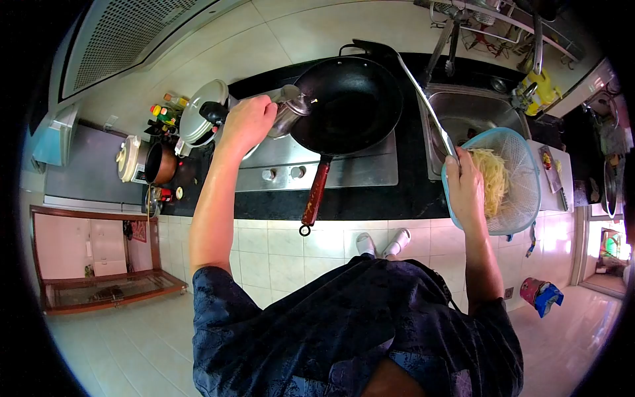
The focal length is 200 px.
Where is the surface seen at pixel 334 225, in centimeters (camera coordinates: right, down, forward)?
(3.2, 20.0, 147.8)

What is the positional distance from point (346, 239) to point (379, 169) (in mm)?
878

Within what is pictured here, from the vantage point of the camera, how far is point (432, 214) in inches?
22.92

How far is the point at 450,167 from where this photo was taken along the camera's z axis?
0.995ft

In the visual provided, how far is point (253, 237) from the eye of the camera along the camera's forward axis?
5.016 ft

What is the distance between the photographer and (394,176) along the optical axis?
23.91 inches

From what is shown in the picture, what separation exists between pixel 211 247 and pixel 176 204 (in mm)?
876

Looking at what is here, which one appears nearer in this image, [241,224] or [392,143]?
[392,143]

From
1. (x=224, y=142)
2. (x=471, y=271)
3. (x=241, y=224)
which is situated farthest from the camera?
(x=241, y=224)

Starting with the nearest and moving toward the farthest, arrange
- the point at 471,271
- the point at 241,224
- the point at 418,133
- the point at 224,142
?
the point at 224,142 → the point at 471,271 → the point at 418,133 → the point at 241,224

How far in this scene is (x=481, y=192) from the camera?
0.279 metres

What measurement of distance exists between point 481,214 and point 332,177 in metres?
0.465

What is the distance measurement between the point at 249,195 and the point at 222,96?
0.372 metres

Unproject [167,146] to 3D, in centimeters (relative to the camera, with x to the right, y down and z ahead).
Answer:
(-93.1, -29.8, 85.5)

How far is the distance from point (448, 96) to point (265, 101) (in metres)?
0.704

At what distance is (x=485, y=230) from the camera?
281mm

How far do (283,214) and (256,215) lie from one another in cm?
10.4

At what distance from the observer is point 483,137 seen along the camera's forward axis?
0.433 m

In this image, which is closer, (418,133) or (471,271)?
(471,271)

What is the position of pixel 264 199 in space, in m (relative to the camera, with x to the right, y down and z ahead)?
(-0.235, 0.005, 0.706)

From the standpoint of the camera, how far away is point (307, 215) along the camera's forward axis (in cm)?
46.7

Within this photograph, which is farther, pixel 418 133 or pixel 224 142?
pixel 418 133

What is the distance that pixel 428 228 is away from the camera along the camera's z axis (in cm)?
120.5
